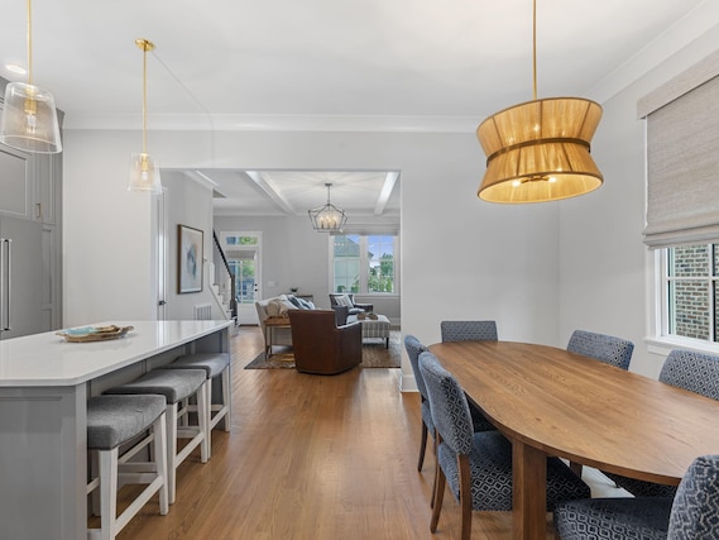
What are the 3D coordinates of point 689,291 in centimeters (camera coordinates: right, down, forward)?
(227, 15, 268)

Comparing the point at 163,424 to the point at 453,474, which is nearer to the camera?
the point at 453,474

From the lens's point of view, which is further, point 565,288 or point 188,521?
point 565,288

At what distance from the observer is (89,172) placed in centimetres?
399

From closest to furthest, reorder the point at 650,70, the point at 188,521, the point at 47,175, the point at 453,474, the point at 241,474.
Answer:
1. the point at 453,474
2. the point at 188,521
3. the point at 241,474
4. the point at 650,70
5. the point at 47,175

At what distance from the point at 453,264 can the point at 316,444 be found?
7.35 ft

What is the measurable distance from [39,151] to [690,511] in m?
2.83

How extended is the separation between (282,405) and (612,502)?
2.91 metres

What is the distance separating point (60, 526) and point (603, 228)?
3.97 m

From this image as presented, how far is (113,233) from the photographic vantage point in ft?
13.1

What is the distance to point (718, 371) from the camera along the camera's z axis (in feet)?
5.34

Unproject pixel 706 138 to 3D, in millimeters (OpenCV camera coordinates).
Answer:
(2076, -785, 2322)

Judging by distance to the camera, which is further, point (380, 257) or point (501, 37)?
point (380, 257)

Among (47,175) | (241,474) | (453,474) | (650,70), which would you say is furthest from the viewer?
(47,175)

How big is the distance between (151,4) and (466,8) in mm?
1906

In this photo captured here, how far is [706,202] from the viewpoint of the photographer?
2.33 metres

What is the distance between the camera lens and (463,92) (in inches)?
137

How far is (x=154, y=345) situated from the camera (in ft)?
6.73

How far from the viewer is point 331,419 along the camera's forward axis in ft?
10.9

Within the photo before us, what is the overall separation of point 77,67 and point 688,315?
193 inches

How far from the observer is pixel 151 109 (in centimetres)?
380

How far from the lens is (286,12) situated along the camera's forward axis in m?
2.43

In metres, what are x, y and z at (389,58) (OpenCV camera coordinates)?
(0.23, -1.58, 2.93)
